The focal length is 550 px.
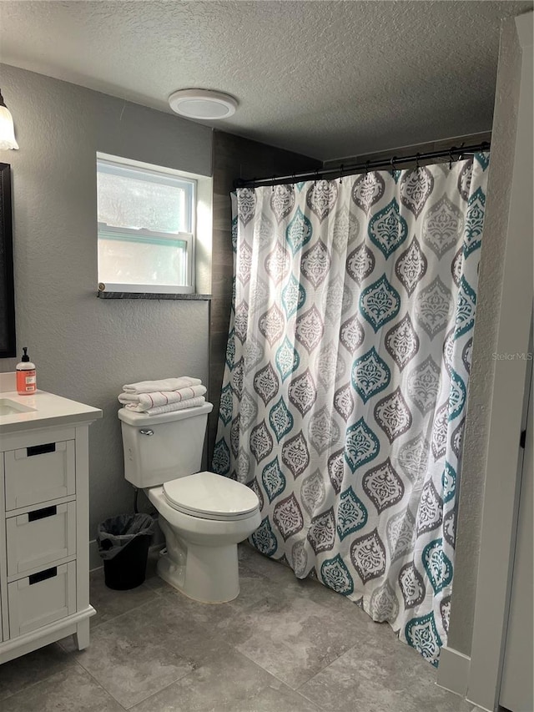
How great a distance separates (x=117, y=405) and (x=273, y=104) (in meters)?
1.60

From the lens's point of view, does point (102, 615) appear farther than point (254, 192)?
No

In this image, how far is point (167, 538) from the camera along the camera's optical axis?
2650 millimetres

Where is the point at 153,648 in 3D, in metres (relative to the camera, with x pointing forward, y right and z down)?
(2.11, -0.44, 1.13)

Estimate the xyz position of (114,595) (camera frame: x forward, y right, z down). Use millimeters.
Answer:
(2463, -687, 1081)

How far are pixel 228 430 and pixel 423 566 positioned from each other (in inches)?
51.4

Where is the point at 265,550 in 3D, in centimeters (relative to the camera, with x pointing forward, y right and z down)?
(287, -1, 102)

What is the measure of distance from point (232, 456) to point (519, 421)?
169 centimetres

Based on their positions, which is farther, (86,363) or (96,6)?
(86,363)

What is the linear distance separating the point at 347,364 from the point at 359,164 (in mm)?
892

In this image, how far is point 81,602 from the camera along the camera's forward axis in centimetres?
206

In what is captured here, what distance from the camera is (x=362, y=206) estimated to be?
238cm

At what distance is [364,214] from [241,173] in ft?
3.21

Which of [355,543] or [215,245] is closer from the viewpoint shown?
[355,543]

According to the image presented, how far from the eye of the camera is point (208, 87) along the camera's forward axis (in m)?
2.31

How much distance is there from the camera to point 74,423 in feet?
6.41

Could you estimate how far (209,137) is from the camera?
9.48 feet

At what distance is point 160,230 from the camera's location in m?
2.91

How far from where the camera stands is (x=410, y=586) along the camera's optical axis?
221cm

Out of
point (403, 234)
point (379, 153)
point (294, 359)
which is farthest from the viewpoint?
point (379, 153)

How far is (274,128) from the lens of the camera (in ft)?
9.43

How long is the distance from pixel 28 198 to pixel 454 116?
78.0 inches

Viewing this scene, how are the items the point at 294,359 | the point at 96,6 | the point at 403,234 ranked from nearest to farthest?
the point at 96,6, the point at 403,234, the point at 294,359
